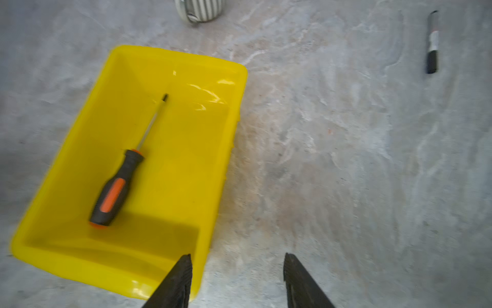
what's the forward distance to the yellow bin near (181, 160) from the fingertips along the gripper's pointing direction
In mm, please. About 168 millimeters
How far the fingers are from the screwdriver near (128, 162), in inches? About 8.4 inches
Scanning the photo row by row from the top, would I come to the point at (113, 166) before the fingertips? Yes
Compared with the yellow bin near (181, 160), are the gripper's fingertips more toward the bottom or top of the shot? Bottom
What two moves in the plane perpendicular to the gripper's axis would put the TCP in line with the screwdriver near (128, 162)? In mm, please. Left: 155 millimeters and down: 21 millimeters
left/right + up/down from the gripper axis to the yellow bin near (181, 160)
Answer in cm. Left: 9.2 centimeters and down: 3.1 centimeters
